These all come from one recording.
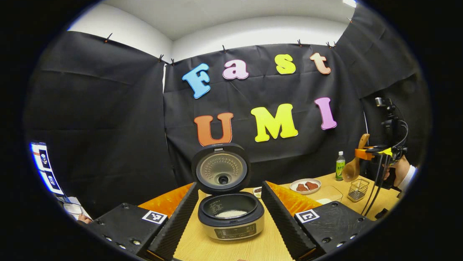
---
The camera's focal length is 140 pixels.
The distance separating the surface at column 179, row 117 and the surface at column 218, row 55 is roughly 75.2 centimetres.
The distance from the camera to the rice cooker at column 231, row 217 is 31.7 centimetres.
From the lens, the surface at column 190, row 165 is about 105.7 centimetres away.
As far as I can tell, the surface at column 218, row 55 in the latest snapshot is 108.5 centimetres from the camera.
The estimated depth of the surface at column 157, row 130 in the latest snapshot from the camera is 97.6 centimetres.
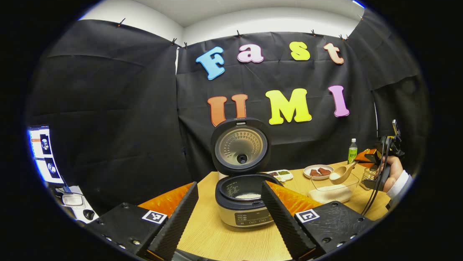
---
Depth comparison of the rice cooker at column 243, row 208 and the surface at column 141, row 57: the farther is the surface at column 141, row 57.
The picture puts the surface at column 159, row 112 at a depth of 89.5 centimetres.
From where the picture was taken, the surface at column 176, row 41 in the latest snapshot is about 96.4 centimetres away.
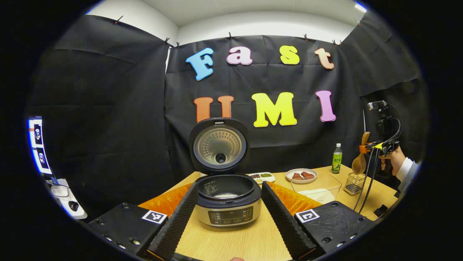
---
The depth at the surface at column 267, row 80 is 100.9 centimetres.
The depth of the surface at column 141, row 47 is 67.2 centimetres.
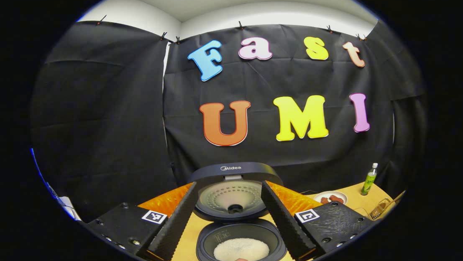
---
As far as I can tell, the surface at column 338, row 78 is 63.6 centimetres from the camera.
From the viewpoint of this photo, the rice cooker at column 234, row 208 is 28.2 centimetres away.
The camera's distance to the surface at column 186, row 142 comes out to 86.3 centimetres.
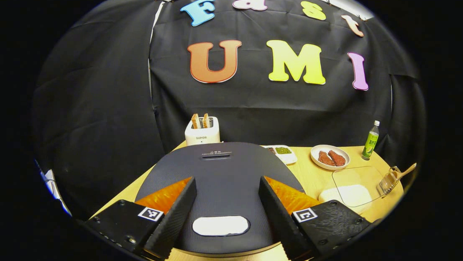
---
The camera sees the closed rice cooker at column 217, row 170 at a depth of 18.6 centimetres.
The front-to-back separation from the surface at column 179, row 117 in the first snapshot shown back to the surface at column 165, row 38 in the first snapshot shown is 31.8 centimetres.
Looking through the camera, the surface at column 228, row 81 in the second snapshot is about 104.9 centimetres away.
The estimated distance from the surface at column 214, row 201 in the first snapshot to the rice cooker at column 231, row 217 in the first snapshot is 15.7 centimetres.
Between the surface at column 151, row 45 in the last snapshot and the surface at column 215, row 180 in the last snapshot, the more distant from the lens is the surface at column 151, row 45 in the last snapshot.
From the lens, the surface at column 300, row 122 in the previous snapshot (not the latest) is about 74.1 centimetres away.
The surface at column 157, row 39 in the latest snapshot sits 58.8 centimetres from the camera.
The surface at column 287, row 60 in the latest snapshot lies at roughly 62.1 centimetres from the camera.
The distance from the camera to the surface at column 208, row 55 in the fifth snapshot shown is 66.7 centimetres.
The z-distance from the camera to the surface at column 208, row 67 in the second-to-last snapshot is 82.8 centimetres.
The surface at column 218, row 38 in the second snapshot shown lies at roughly 99.6 centimetres from the camera.
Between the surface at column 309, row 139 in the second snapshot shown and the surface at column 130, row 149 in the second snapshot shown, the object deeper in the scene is the surface at column 309, row 139 in the second snapshot shown.
